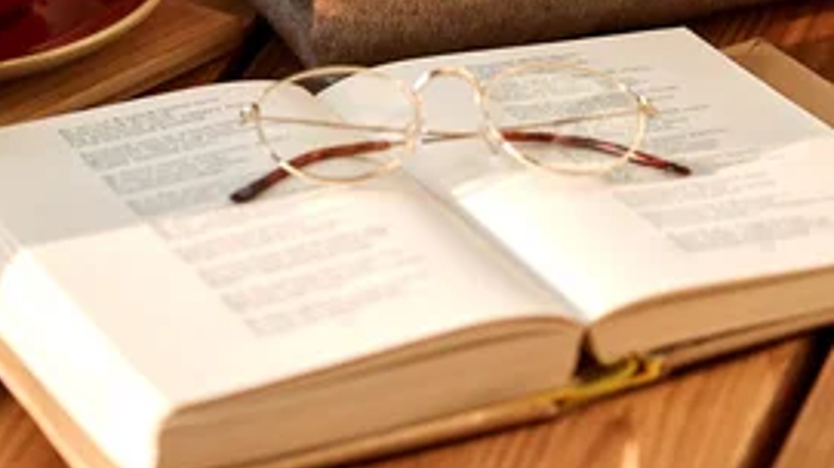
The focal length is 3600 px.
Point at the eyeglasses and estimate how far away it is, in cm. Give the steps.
Position in the image: (447, 109)
Edges: (244, 121), (657, 115)
Span in pixels = sqrt((657 - 244)^2 + (121 - 115)^2) = 413 px
Actual span ≈ 13.5 cm
Distance = focal length * actual span / span in pixels = 3600 * 13.5 / 413 = 117.7 cm
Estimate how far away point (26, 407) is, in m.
1.064
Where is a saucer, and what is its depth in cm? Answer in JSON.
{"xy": [35, 26], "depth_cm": 125.1}
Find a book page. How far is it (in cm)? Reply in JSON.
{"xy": [210, 250], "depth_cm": 109.3}
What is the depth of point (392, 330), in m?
1.052
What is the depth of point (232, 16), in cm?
128.4
